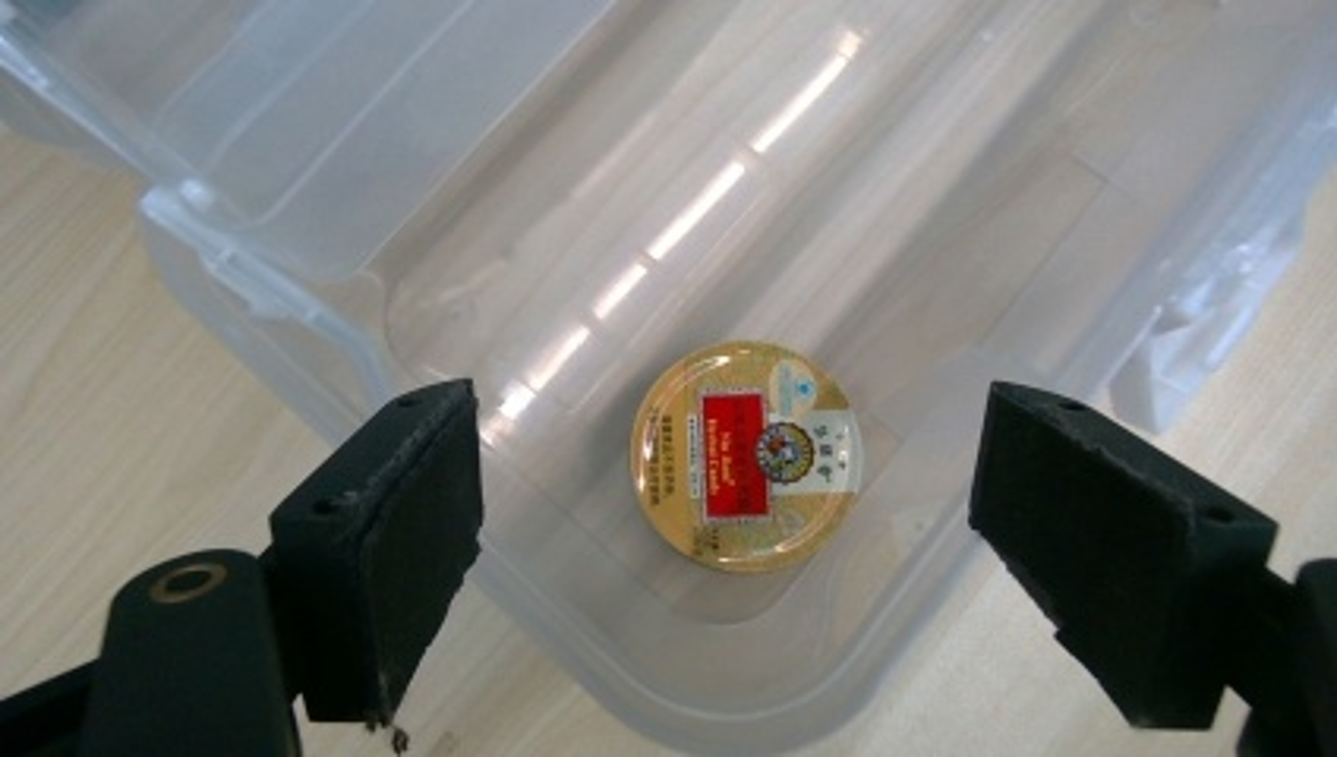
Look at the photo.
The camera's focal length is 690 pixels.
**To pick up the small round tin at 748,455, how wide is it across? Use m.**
0.068 meters

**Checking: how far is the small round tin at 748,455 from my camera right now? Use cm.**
20.5 centimeters

